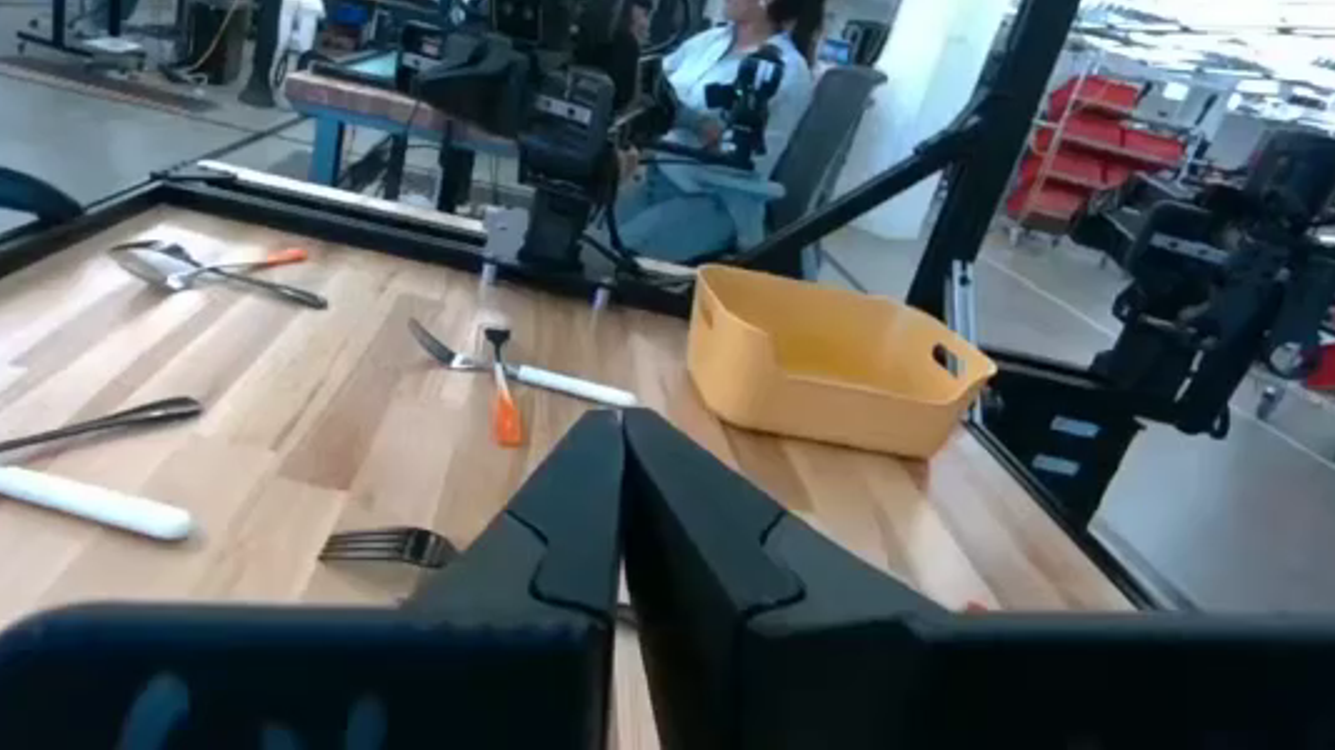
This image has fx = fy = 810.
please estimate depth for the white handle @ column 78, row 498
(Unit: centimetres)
34.7 cm

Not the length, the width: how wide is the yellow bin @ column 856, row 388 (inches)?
7.8 in

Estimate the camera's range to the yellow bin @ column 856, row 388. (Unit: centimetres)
55.2 cm

